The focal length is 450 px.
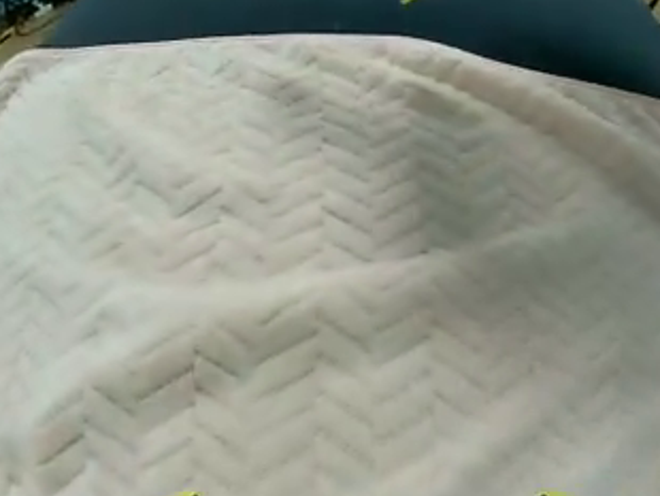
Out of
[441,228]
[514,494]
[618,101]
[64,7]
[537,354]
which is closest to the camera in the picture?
[514,494]

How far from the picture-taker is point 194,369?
0.19 meters

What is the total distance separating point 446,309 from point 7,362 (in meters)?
0.23

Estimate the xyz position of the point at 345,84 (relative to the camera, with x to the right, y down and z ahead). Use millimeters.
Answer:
(9, -106, 278)

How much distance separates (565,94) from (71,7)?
448 mm

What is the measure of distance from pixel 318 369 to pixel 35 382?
0.14m

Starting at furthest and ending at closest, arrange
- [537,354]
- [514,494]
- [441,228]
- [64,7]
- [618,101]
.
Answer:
1. [64,7]
2. [618,101]
3. [441,228]
4. [537,354]
5. [514,494]

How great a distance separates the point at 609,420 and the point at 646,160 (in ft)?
0.62

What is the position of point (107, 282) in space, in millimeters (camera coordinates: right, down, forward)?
(-112, 13, 208)

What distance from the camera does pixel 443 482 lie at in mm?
167

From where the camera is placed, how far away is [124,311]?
20.0 centimetres

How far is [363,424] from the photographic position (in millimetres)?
180

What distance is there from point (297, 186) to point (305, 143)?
0.102 feet

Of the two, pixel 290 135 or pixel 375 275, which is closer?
pixel 375 275

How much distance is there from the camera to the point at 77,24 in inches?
13.10

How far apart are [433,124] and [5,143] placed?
0.956 feet

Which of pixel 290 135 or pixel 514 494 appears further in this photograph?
pixel 290 135

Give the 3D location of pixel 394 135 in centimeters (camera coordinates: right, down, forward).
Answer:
(3.7, -6.8, 26.2)

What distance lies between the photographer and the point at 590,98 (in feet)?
0.93

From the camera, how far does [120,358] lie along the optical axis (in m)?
0.19

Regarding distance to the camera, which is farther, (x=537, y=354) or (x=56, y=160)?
(x=56, y=160)

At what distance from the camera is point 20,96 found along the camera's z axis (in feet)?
0.91

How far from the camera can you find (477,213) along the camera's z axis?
238 millimetres
